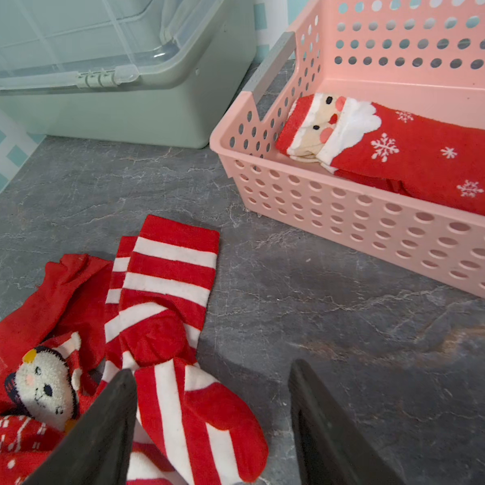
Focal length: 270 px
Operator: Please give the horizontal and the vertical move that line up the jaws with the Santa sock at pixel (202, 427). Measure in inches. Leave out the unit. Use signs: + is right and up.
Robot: -0.2, -4.0
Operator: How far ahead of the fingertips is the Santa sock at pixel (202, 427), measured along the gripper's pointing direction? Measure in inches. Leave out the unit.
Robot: 1.8
